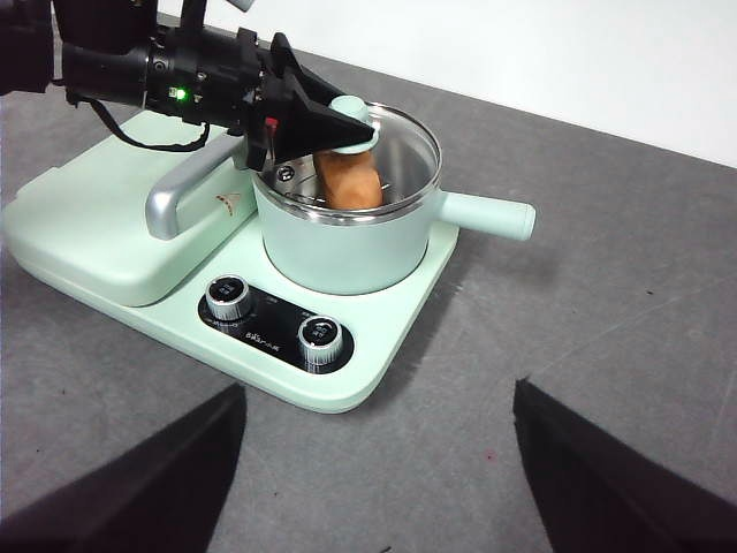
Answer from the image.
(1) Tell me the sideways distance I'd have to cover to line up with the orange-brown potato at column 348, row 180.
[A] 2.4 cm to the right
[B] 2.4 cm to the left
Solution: B
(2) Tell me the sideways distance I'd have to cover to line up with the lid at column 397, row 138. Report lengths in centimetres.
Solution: 1.8 cm to the right
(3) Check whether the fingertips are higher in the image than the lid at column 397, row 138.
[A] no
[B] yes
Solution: A
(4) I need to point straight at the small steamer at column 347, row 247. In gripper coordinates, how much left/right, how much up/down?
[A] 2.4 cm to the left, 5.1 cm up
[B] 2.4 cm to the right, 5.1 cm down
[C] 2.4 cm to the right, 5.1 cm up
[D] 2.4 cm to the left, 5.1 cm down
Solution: D
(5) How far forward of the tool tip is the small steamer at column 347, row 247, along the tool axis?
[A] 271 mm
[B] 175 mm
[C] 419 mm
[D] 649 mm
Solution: A
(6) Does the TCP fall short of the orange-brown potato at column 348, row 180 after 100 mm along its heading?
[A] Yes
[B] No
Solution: A
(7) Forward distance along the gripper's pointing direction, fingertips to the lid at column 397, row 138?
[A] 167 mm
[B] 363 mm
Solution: B
